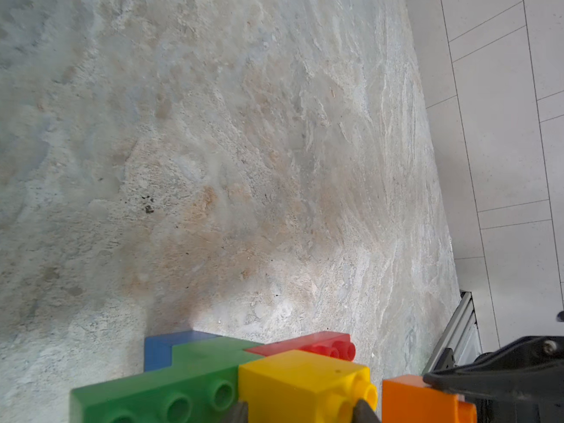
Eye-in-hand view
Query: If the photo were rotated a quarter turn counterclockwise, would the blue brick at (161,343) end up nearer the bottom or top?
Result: bottom
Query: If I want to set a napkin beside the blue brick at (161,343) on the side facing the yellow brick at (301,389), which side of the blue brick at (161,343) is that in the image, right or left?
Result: right
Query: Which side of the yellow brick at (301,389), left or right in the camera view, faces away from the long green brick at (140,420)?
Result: right
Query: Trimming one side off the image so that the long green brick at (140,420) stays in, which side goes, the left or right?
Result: right
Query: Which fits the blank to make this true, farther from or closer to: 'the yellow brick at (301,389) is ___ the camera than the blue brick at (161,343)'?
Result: closer to
